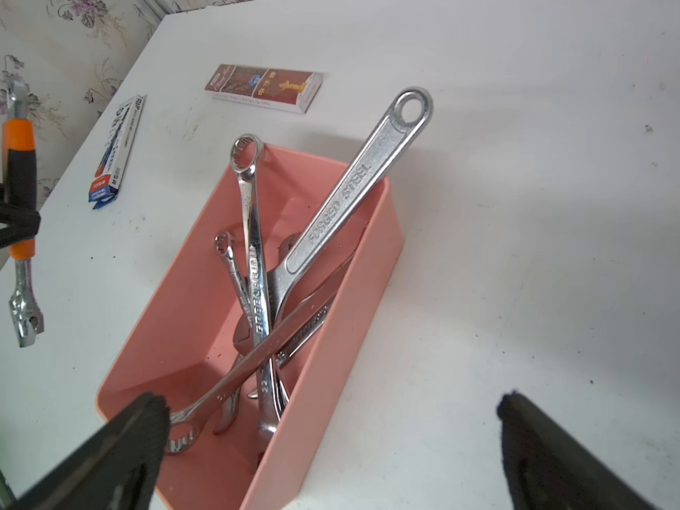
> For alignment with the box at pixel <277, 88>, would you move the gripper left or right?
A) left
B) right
A
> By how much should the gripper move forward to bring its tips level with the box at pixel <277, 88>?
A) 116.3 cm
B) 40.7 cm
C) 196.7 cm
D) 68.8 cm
B
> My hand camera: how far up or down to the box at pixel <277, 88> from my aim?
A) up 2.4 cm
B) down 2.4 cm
A
